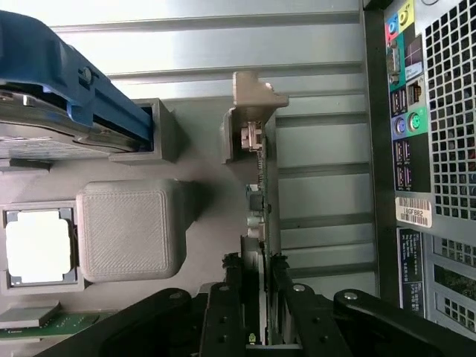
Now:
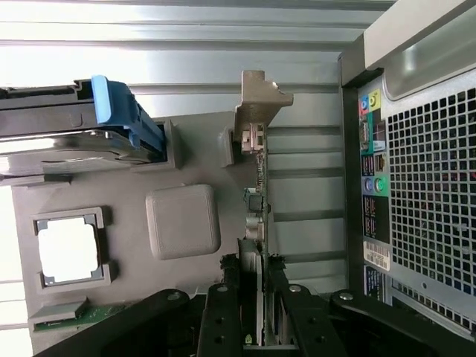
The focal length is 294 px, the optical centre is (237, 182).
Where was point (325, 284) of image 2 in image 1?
[350, 253]
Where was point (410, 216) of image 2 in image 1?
[461, 148]
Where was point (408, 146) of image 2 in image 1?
[456, 55]
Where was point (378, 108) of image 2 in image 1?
[412, 23]
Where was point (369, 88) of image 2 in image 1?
[399, 4]
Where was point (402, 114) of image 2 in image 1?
[446, 15]
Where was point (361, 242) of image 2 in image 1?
[392, 200]
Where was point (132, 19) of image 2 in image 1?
out of view
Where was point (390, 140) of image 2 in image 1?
[429, 58]
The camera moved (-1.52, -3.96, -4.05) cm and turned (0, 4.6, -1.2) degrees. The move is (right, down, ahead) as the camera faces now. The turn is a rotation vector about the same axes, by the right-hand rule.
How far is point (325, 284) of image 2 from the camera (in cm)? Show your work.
Same point in image 1: (350, 253)
Lens distortion: small
Corrected for the turn = (350, 253) rotated by (0, -4.6, 1.2) degrees = (322, 253)
Shift in y = 253 - 284 = -31 px
Pixels from centre = 253 - 182 = 71 px
Depth = (focal length × move down - pixels from centre × move ahead) / shift = (294 × (-3.96) - 71 × (-4.05)) / (-31) = (-1164.24 - (-287.55)) / (-31) = -876.69 / (-31) = 28.3 cm
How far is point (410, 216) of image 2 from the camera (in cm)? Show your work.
Same point in image 1: (461, 148)
Lens distortion: small
Corrected for the turn = (461, 148) rotated by (0, -4.6, 1.2) degrees = (426, 154)
Shift in y = 154 - 216 = -62 px
Pixels from centre = 154 - 182 = -28 px
Depth = (focal length × move down - pixels from centre × move ahead) / shift = (294 × (-3.96) - (-28) × (-4.05)) / (-62) = (-1164.24 - 113.4) / (-62) = -1277.64 / (-62) = 20.6 cm
